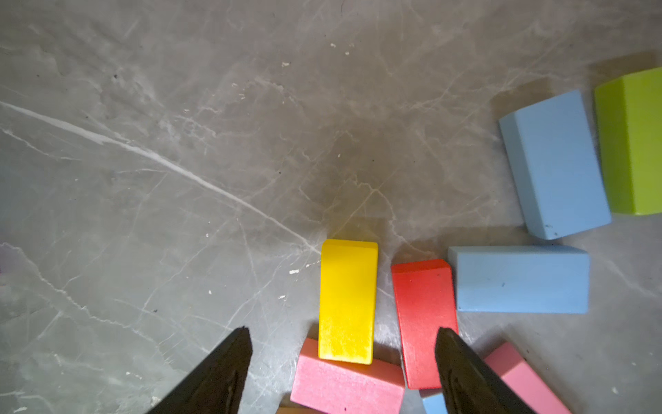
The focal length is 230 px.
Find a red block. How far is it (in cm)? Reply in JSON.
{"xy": [422, 322], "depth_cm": 12.5}
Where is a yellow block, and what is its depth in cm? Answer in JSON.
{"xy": [348, 300], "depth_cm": 13.0}
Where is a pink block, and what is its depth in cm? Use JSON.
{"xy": [348, 387], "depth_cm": 13.3}
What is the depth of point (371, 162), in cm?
13.8
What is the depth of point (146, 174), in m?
0.158
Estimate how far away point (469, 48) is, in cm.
12.8
